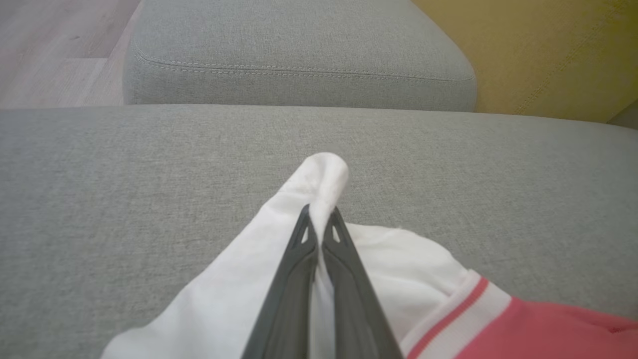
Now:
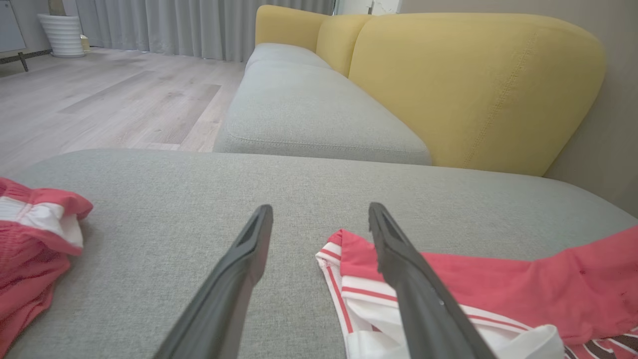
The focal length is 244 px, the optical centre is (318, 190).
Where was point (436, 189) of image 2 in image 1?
[553, 198]
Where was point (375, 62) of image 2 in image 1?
out of view
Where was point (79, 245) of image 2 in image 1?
out of view
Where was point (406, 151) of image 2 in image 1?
[449, 79]
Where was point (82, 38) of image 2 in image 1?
out of view
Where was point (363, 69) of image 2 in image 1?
out of view
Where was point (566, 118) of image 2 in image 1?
out of view
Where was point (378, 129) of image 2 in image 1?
[405, 38]
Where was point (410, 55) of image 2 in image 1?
out of view
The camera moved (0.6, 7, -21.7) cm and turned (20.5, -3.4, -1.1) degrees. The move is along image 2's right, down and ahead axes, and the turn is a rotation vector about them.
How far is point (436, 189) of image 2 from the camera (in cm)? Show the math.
Same point in image 1: (553, 198)
Lens distortion: too large to triangulate
Depth ≈ 36.7 cm
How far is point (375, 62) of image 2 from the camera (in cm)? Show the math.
Same point in image 1: out of view, so can't triangulate
Depth ≈ 113.0 cm
